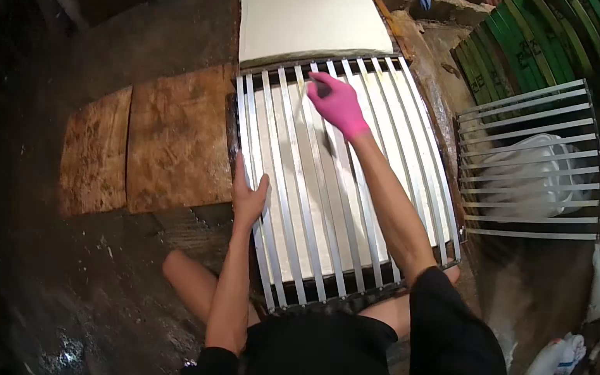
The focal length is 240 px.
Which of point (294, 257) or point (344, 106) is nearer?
point (344, 106)

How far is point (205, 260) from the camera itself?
29.18 inches

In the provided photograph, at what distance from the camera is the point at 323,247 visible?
0.506 meters

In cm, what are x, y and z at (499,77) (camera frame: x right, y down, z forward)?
(86.4, -46.1, 67.1)

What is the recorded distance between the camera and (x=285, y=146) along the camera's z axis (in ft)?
1.778

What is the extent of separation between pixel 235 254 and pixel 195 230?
441 mm

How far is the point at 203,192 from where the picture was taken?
2.633 ft

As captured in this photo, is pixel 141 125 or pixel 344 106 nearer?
pixel 344 106

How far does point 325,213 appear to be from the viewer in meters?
0.516

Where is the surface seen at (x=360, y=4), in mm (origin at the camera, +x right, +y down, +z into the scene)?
(203, -618, 614)

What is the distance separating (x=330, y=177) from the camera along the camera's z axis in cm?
52.7

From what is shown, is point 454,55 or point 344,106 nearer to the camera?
point 344,106

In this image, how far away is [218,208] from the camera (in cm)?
81.0

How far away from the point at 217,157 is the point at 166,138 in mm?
251

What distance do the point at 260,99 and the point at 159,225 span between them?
1.977 ft

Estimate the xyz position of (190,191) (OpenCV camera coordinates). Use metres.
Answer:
(-0.397, 0.016, 0.803)

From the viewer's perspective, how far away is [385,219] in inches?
14.52

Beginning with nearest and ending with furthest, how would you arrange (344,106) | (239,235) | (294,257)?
(344,106)
(239,235)
(294,257)

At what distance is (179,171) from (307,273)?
2.011ft

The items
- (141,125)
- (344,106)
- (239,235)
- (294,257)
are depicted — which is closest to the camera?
(344,106)

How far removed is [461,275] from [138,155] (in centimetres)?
140.1

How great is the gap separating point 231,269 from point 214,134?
58.7 centimetres

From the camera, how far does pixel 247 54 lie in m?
0.590
